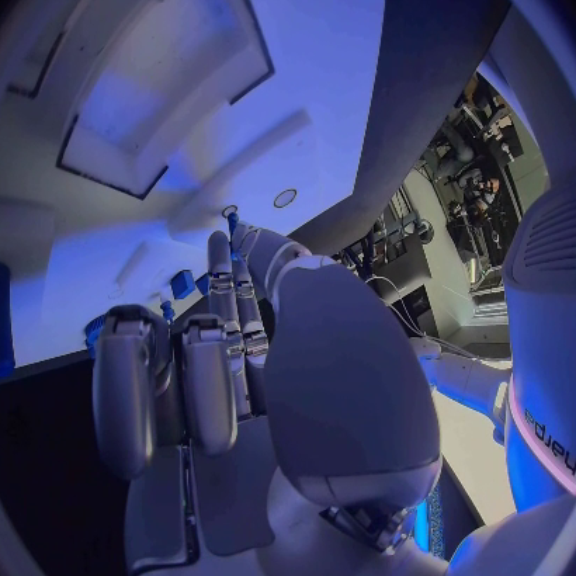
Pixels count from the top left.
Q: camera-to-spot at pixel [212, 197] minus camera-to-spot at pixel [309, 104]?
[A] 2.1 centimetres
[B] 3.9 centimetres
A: A
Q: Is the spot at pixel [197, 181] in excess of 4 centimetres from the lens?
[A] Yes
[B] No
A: A
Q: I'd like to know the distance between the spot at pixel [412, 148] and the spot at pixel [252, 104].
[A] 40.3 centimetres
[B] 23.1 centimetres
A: B
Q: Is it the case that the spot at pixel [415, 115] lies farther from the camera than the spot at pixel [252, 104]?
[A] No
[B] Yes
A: B
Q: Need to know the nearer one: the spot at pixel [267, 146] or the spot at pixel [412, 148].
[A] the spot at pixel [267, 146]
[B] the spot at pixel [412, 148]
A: A
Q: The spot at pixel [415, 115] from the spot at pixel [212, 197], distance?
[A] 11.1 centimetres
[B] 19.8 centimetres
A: B
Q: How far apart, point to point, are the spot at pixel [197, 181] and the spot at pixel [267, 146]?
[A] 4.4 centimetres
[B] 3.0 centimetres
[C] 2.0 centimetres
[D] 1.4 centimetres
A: A
